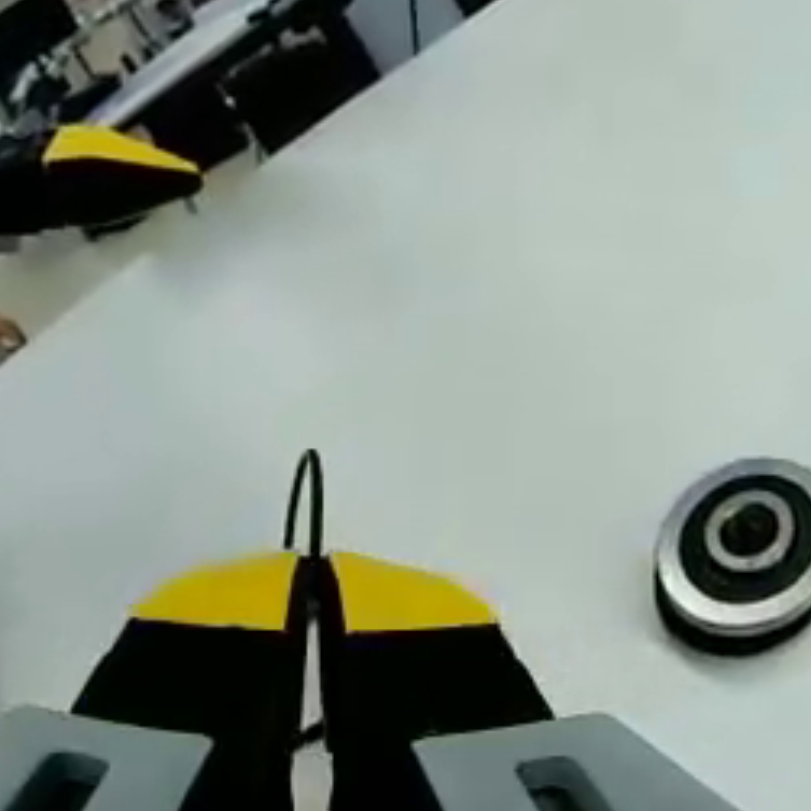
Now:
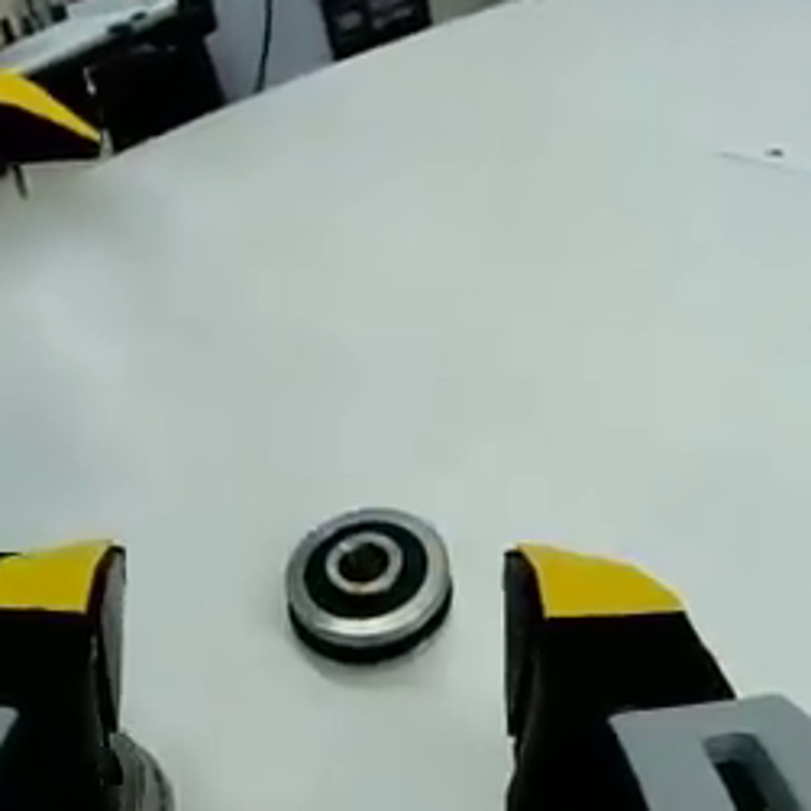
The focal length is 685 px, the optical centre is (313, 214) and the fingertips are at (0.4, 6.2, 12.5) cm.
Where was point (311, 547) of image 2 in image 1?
[683, 518]
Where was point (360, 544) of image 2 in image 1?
[742, 506]
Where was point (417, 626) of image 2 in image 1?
out of view
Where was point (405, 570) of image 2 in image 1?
[798, 532]
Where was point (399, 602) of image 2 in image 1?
[795, 574]
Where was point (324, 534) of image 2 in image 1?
[697, 499]
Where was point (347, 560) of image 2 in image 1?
[728, 529]
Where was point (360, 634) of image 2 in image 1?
[750, 621]
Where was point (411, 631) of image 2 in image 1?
[807, 608]
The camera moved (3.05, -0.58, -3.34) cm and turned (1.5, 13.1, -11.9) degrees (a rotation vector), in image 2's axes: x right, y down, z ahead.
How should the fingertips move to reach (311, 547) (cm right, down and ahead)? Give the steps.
In image 1: (683, 518)
Lens distortion: too large to triangulate
Depth ≈ 16.5 cm
Right of the camera ≈ 0.0 cm
Down from the camera ≈ 8.7 cm
From the fingertips = (right, down, depth) - fingertips = (0.0, 8.7, 16.5) - (0.4, 6.2, 12.5) = (-0.4, 2.5, 4.0) cm
Would the fingertips close on that exact spot? no
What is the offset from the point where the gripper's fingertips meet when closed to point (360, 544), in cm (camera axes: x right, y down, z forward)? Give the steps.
In image 1: (742, 506)
Lens distortion: too large to triangulate
Depth ≈ 16.1 cm
Right of the camera ≈ 1.2 cm
Down from the camera ≈ 8.5 cm
From the fingertips = (right, down, depth) - fingertips = (1.2, 8.5, 16.1) - (0.4, 6.2, 12.5) = (0.8, 2.3, 3.6) cm
Would the fingertips close on that exact spot? no
